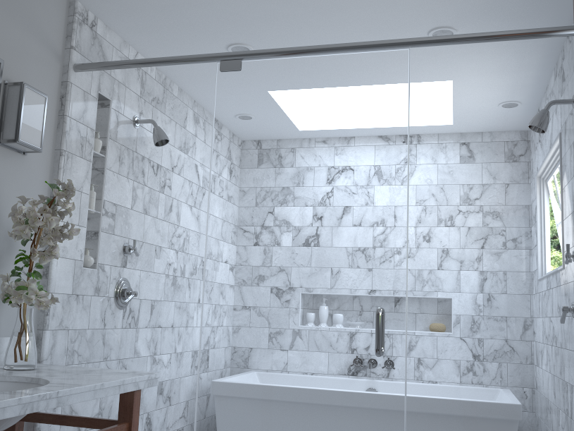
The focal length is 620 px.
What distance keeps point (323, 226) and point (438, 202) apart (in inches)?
51.7

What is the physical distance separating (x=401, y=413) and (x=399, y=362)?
944 mm

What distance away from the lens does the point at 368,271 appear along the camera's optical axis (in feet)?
21.9

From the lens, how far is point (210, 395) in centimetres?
609

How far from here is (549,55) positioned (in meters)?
6.70

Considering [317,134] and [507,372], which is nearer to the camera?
[507,372]

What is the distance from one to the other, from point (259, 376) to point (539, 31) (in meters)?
4.72

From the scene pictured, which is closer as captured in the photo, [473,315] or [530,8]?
[530,8]

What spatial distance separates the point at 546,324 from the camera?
5.78 m

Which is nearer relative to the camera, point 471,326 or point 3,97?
point 3,97

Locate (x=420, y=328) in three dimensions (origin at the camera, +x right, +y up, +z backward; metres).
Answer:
(1.36, -1.15, -6.39)

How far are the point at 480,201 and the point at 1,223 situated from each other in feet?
18.4

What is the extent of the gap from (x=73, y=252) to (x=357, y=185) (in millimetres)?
3262

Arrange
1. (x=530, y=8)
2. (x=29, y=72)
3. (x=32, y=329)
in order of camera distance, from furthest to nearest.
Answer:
(x=530, y=8) > (x=29, y=72) > (x=32, y=329)

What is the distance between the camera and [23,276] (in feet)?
8.62

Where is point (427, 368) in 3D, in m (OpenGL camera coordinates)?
(1.37, -1.49, -6.10)

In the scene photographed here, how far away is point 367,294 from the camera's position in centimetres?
653

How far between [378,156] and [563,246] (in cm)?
248

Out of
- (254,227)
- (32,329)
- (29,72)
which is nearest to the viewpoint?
(32,329)

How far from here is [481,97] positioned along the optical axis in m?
7.03

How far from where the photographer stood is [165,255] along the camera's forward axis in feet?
20.3

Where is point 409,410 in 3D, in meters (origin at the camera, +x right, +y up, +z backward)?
(1.02, -1.62, -5.22)

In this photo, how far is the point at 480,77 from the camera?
6.87m
